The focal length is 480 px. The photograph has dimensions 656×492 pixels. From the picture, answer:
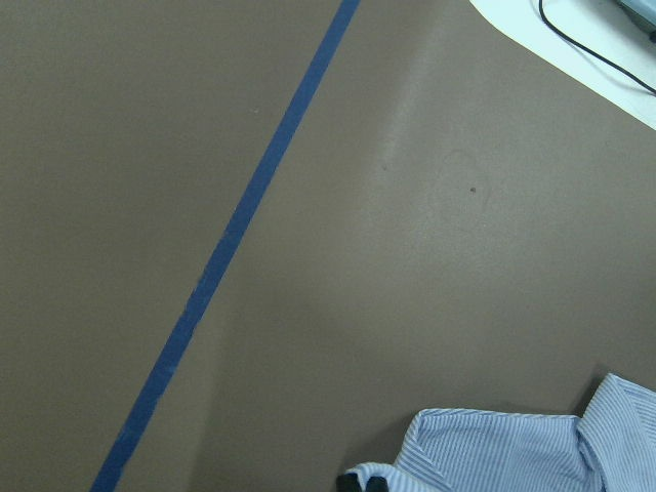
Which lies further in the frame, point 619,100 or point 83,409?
point 619,100

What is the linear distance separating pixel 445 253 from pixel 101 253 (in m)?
0.190

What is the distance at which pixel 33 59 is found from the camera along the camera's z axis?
244mm

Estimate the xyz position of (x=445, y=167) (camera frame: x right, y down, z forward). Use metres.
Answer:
(0.073, -0.051, 0.298)

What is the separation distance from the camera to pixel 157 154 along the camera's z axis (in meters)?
0.253

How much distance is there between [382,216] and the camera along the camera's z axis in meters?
0.282

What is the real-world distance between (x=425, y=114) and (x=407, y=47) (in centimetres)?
4.6

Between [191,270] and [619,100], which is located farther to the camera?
[619,100]

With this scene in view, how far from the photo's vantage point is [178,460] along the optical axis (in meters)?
0.231

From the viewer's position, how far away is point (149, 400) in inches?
9.14

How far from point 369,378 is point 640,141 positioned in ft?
0.873

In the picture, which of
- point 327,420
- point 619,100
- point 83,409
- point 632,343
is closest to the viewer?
point 83,409

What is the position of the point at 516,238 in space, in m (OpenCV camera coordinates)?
(0.119, -0.007, 0.304)

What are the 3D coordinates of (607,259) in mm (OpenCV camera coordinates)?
(187, 7, 320)

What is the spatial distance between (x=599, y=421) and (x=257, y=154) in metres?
0.263

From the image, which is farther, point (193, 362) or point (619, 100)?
point (619, 100)

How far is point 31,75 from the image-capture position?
242 mm

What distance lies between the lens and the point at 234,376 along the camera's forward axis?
244 mm

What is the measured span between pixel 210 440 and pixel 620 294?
0.899 ft

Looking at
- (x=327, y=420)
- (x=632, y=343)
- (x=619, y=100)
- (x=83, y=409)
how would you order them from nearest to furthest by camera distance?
(x=83, y=409) → (x=327, y=420) → (x=632, y=343) → (x=619, y=100)

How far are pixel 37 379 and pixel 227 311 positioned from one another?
0.300ft

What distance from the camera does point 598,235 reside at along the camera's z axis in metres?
0.321

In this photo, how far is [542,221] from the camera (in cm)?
31.1
